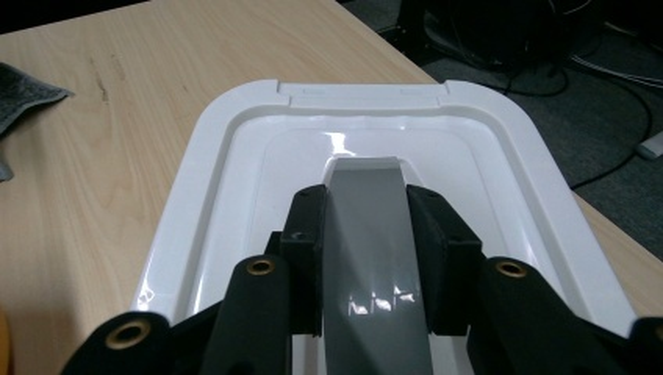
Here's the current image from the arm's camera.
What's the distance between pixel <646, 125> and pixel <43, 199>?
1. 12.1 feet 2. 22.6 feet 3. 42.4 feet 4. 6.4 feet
4
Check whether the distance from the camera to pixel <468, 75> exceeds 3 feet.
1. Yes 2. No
1
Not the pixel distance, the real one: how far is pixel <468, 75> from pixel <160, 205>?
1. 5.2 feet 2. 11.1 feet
1
